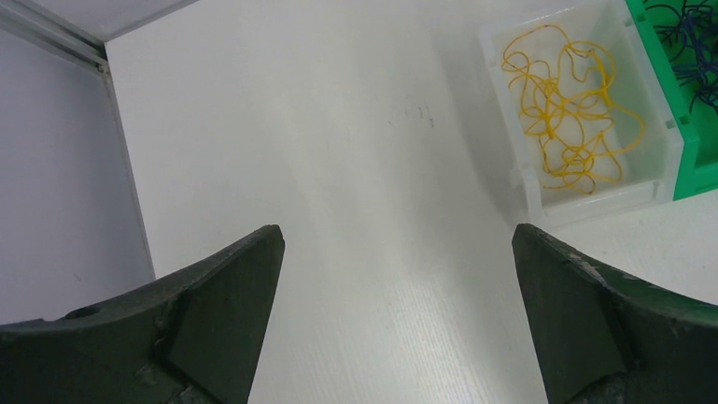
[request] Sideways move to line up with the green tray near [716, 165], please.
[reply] 257 millimetres right
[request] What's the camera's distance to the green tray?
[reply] roughly 323 millimetres
